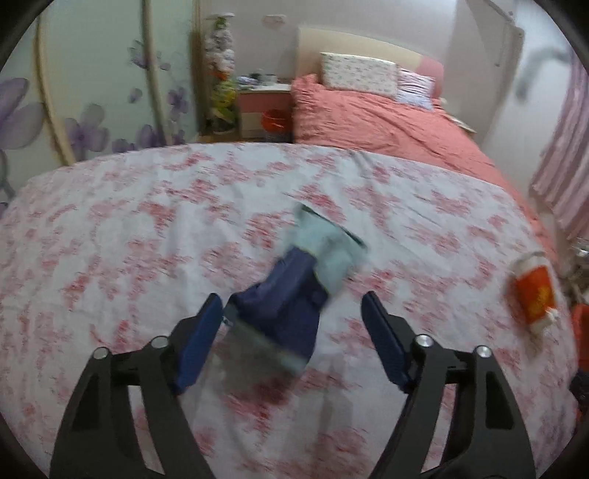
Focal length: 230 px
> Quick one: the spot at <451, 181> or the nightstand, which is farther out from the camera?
the nightstand
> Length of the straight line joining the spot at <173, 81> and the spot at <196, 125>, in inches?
23.6 inches
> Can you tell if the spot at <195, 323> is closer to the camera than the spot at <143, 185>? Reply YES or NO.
YES
